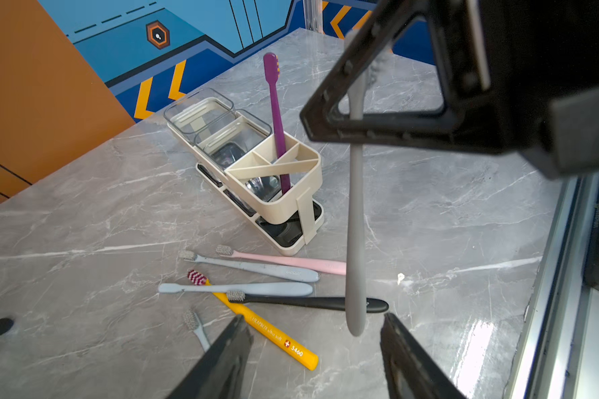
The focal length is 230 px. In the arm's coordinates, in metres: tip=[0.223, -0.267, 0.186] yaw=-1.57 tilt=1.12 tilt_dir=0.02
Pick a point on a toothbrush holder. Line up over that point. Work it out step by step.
Toothbrush holder: at (314, 178)
Where the gripper would land: (324, 358)
Gap right in the image ≈ -0.005 m
Gap up in the image ≈ 0.139 m
Image right, in the arm's axes = (cos(yaw), sin(yaw)) = (cos(-1.57), sin(-1.57)) = (0.001, -1.000)
Image up, in the arm's axes = (-sin(yaw), cos(yaw)) = (1.000, 0.001)
Move = gap right × image right + gap up × image up = -0.005 × (0.001, -1.000) + 0.139 × (1.000, 0.001) = (0.139, 0.005) m
Goal = tip + move = (0.223, -0.267) + (0.139, 0.005) = (0.362, -0.262) m
Length of the move = √(0.139² + 0.005²) = 0.139 m
Lined up to begin with (within 0.02 m)? 0.139 ≥ 0.02, so no
